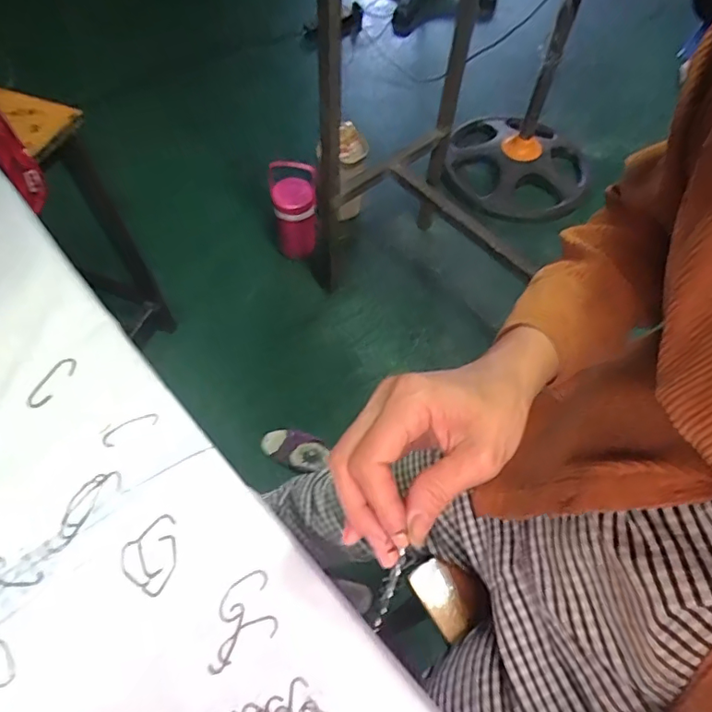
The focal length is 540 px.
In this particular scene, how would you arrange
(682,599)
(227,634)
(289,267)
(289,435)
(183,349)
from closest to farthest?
(682,599), (227,634), (289,435), (183,349), (289,267)

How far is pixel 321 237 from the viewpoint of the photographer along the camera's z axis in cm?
148.9

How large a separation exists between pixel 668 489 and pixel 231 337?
47.55 inches

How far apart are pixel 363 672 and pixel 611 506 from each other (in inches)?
7.64

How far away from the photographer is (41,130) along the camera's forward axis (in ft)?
2.813

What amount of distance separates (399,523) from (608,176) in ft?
5.824

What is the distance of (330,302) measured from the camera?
1472 millimetres

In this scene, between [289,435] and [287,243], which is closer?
[289,435]

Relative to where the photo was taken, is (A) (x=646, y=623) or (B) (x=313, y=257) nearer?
(A) (x=646, y=623)

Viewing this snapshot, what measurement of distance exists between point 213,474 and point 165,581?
0.079 m

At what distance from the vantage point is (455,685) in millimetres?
441

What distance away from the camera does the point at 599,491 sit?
362 mm

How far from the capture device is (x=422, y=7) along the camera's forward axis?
224.9cm

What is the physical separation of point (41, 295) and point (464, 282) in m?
1.243

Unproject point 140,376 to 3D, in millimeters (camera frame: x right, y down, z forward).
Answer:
(-177, 17, 443)

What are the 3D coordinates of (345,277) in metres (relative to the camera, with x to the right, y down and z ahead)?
(-0.030, -0.220, 1.501)

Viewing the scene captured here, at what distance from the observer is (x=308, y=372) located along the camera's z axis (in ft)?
4.565

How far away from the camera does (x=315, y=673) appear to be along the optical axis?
0.344 m

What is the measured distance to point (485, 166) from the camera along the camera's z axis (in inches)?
74.52

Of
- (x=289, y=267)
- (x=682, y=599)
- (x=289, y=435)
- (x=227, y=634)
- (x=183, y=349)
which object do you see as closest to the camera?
(x=682, y=599)

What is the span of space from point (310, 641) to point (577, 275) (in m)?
0.296

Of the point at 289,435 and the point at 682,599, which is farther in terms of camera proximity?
the point at 289,435

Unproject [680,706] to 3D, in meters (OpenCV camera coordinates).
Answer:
(0.192, 0.208, 0.319)
